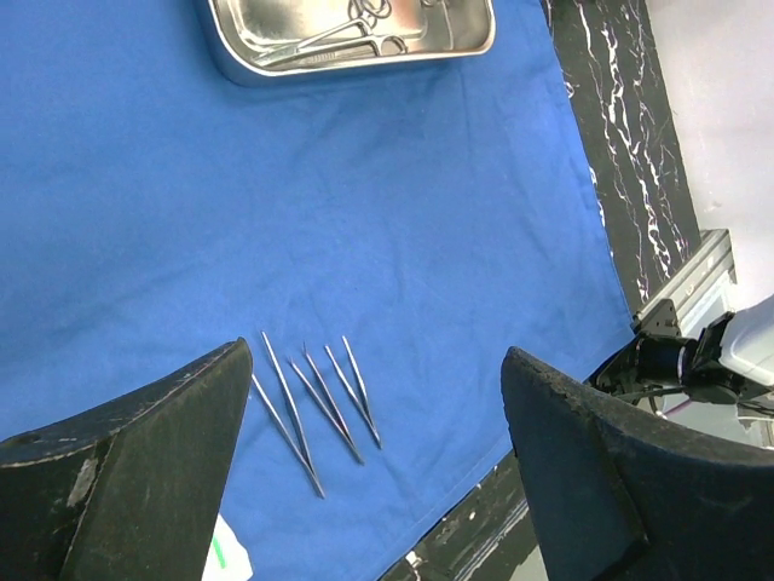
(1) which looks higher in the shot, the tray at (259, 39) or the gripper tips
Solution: In the shot, the tray at (259, 39) appears higher than the gripper tips.
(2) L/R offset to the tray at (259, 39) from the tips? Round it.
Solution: That's 8 centimeters left.
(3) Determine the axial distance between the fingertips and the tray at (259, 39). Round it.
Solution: Around 27 centimeters forward.
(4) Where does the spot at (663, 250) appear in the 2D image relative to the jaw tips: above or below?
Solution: In the 2D image, the spot at (663, 250) is above the jaw tips.
